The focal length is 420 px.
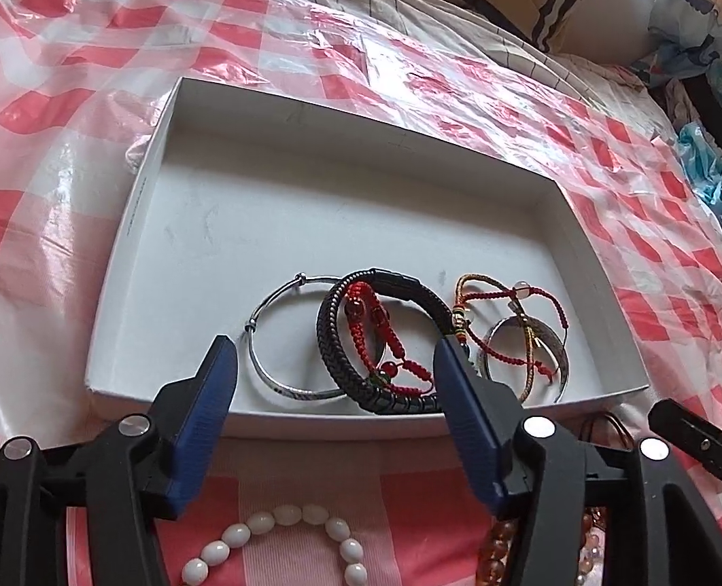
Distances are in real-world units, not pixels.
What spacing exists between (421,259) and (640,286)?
9.16 inches

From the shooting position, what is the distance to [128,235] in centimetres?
14.8

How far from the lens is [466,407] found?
9.1 cm

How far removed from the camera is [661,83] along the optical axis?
1000 millimetres

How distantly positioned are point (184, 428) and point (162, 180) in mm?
163

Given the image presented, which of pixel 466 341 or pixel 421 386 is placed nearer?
pixel 421 386

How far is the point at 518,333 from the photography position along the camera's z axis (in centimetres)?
24.1

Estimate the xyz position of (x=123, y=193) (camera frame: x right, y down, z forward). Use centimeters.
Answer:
(-11.7, -4.7, 17.9)

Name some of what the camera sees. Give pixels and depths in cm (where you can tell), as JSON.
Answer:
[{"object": "wide silver cuff", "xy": [556, 346], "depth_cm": 23.8}, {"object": "thin silver bangle", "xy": [255, 360]}, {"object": "white shallow tray", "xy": [144, 217]}, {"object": "black braided bracelet", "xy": [335, 360]}, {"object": "white bead bracelet", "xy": [294, 514]}]

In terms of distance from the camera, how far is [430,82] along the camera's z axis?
43.9cm

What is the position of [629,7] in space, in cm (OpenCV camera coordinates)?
(87.7, -84.8, 88.6)

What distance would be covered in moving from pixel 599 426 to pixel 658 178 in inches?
24.42

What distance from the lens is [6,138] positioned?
0.524 ft

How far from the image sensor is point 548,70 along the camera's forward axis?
0.65 metres

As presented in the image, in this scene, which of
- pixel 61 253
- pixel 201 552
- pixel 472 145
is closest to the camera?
pixel 201 552

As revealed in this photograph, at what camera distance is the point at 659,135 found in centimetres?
79.9

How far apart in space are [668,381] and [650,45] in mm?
1397

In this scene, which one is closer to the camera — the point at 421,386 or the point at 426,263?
the point at 421,386
